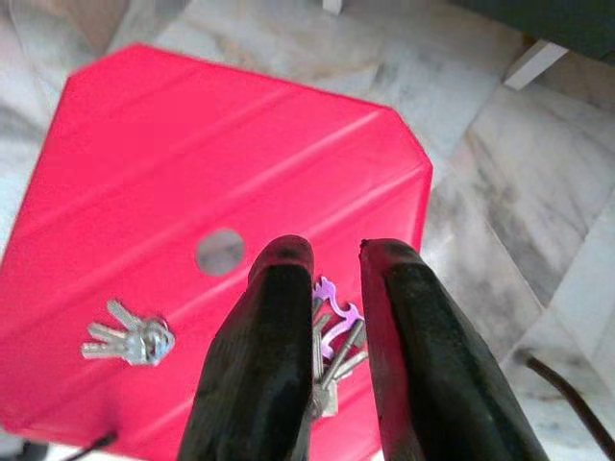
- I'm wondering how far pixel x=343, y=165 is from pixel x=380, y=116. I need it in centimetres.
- 5.1 cm
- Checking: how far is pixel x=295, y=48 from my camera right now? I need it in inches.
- 30.6 in
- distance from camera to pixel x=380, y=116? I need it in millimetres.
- 291 mm
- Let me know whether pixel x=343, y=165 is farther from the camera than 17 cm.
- yep
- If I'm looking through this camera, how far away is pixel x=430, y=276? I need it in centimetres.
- 7.2 cm
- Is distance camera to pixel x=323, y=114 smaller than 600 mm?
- yep
